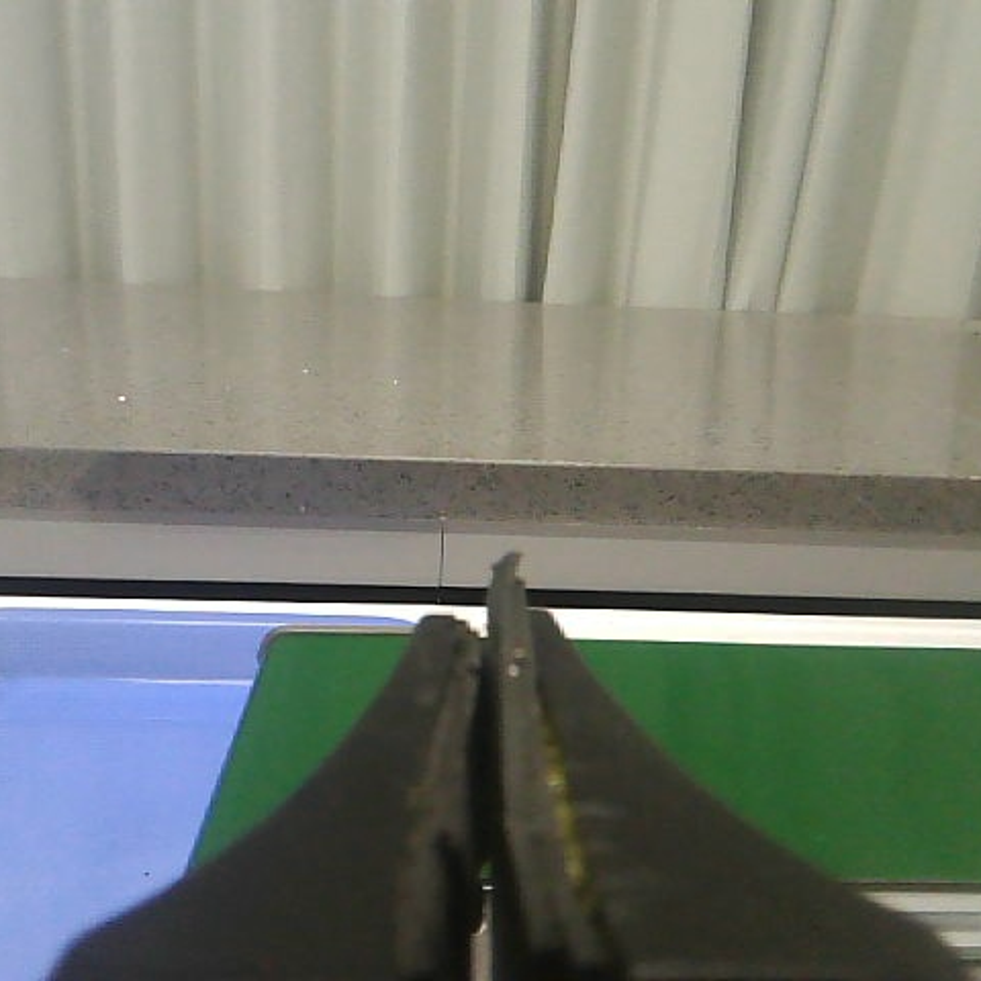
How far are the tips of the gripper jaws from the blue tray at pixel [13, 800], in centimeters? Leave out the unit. 38.1
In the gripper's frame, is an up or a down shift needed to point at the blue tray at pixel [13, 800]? down
